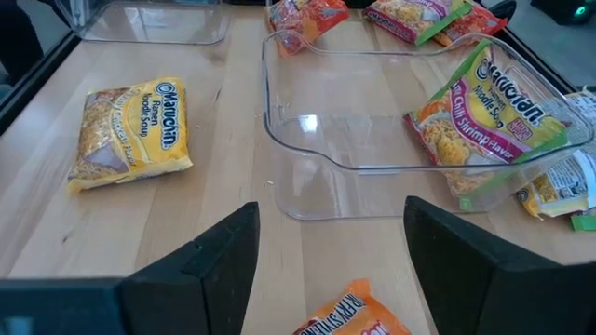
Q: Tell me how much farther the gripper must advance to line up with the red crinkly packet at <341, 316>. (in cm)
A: 6 cm
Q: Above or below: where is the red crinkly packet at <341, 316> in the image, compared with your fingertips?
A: below
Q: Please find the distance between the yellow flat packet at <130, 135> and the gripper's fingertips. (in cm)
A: 25 cm
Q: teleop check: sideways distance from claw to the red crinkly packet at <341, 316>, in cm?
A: 2 cm to the right
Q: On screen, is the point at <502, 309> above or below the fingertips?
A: below
